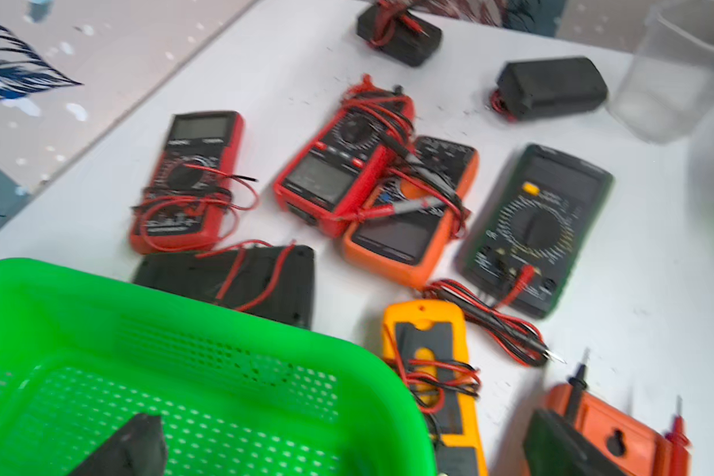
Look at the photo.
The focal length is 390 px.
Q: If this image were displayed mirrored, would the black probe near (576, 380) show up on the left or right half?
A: left
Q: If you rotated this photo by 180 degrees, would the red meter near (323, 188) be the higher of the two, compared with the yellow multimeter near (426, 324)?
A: no
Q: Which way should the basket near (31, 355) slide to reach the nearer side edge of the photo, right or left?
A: left
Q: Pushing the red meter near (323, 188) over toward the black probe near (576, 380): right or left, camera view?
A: right
